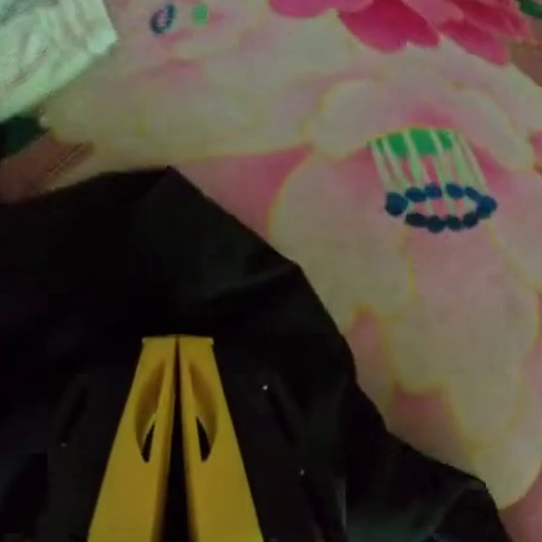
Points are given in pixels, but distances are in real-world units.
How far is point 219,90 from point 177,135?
0.062 m

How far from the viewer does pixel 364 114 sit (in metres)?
0.290

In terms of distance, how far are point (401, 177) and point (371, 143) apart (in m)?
0.036

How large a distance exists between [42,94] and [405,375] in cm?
39.1

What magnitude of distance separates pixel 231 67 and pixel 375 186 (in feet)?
0.549

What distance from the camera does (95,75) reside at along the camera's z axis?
0.294 metres

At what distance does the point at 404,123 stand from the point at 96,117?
0.263 metres

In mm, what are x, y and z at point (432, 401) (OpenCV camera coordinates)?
(109, 77, 209)

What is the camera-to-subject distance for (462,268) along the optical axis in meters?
0.245

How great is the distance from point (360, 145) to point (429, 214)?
74mm

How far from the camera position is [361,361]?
0.701 ft

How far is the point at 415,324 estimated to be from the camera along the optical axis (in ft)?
0.742

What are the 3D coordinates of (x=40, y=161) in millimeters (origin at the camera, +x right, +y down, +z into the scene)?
(-187, -104, 250)

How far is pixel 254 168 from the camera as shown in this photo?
259 millimetres

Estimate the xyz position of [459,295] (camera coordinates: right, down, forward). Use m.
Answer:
(0.134, 0.012, 0.237)

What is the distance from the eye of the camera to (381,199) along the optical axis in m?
0.259

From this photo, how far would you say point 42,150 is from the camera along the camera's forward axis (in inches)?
10.03

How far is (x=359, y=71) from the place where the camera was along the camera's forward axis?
12.32 inches
